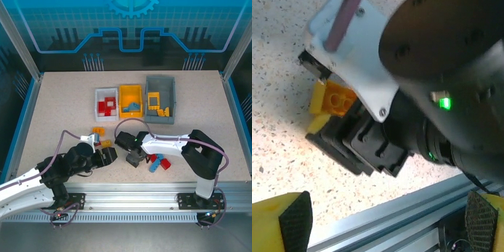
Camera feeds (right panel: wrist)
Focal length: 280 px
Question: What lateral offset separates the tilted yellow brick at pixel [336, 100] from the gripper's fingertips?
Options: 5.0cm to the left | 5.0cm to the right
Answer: 5.0cm to the left

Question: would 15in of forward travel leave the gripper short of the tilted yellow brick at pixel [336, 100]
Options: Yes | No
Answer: No

